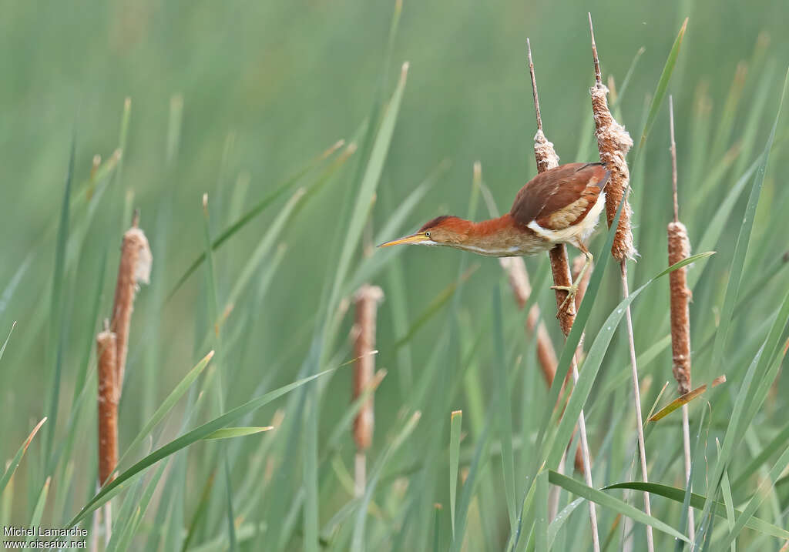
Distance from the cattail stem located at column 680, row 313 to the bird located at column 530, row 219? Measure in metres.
0.39 meters
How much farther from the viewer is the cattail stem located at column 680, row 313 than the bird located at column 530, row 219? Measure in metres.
0.29 meters
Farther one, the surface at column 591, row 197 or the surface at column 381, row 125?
the surface at column 381, row 125
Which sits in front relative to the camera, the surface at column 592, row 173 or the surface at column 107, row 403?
the surface at column 592, row 173
